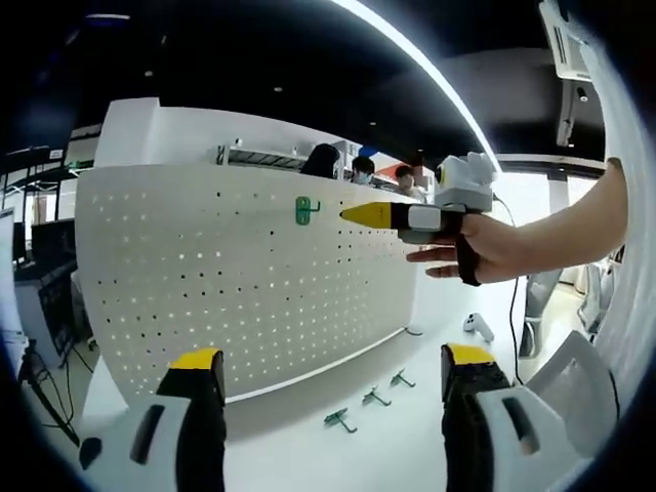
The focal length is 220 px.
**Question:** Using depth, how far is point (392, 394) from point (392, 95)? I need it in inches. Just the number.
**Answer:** 124.9

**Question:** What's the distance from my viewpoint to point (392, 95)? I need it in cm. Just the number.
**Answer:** 231.4

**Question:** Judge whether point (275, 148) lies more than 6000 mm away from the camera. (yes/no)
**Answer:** No.

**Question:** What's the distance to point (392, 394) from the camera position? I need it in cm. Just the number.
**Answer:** 32.5

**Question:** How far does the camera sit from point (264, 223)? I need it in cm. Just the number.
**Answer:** 29.4

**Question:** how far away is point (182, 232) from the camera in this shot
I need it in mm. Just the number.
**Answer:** 224

